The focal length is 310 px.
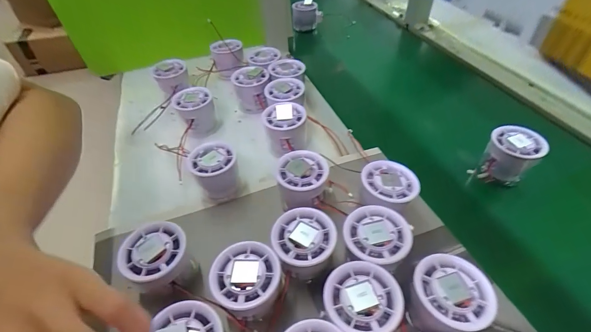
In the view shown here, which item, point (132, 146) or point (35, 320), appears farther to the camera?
point (132, 146)

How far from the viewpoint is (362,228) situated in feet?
0.912

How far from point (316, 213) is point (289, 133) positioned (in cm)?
13.2

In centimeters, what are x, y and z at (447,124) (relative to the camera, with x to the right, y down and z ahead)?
(43.7, -12.0, 88.8)

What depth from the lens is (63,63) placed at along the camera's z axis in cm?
128.2

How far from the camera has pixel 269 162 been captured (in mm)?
410

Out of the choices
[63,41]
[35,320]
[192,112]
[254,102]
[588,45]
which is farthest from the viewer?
[63,41]

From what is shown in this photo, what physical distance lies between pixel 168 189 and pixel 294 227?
19.7cm

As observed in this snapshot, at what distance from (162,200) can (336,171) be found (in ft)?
0.711

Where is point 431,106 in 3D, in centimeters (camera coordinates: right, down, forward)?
(38.4, -16.9, 86.8)

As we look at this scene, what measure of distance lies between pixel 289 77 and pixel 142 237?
0.299m

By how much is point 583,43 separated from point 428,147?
0.878 metres

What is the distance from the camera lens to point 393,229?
272 mm

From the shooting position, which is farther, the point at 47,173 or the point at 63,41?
the point at 63,41

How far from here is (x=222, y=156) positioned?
0.354 m

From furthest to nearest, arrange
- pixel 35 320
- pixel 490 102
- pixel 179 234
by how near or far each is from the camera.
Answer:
pixel 490 102 → pixel 179 234 → pixel 35 320

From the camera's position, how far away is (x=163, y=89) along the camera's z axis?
51.2cm

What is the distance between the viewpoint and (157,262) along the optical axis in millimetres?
265

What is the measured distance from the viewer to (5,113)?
0.300 metres

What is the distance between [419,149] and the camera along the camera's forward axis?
966 mm

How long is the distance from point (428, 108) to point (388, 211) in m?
0.691

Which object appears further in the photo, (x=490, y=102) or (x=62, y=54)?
(x=62, y=54)

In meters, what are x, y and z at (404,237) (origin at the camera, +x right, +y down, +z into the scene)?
(0.096, 0.062, 0.269)
